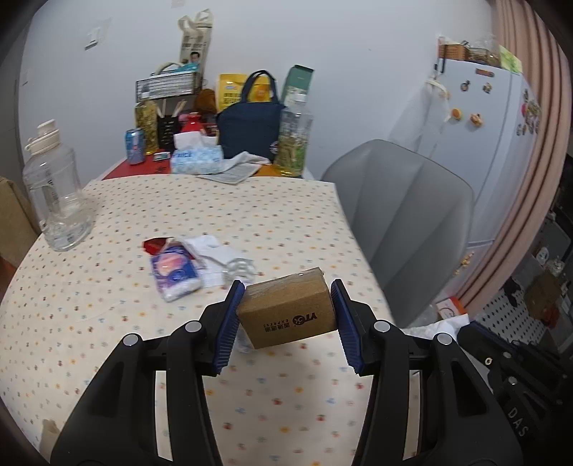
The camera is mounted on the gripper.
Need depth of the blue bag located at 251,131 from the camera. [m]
0.598 metres
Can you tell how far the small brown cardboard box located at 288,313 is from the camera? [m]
0.098 metres
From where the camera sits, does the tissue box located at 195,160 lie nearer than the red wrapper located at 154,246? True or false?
false
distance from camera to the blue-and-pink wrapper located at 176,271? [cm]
25.4 centimetres
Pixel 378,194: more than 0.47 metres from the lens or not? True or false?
true
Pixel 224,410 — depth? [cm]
15.0 centimetres
